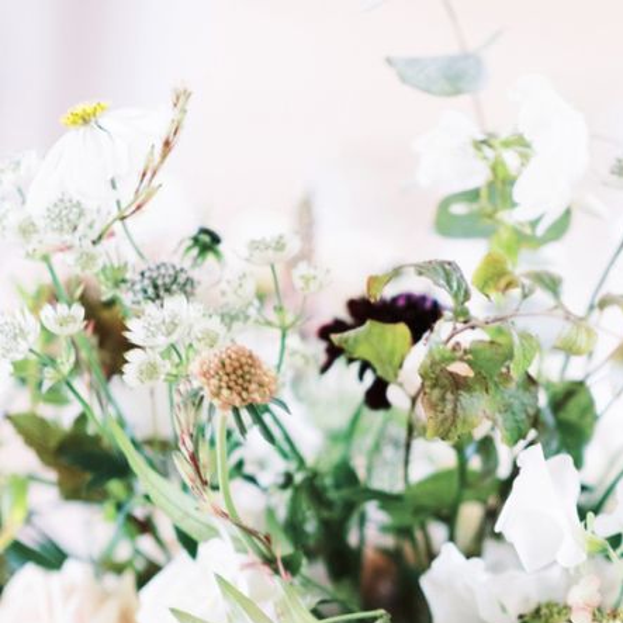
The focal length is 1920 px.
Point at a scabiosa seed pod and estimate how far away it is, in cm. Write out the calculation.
Pixel: (235, 377)
Edges: (194, 366), (276, 390)
Size in the image = sqrt((276 - 194)^2 + (390 - 366)^2) = 85 px
True size ≈ 3.2 cm
Distance = focal length * true size / size in the image = 1920 * 3.2 / 85 = 72.3 cm
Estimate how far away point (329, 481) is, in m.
0.88
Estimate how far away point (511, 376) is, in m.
0.76
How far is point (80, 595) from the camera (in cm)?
90.6
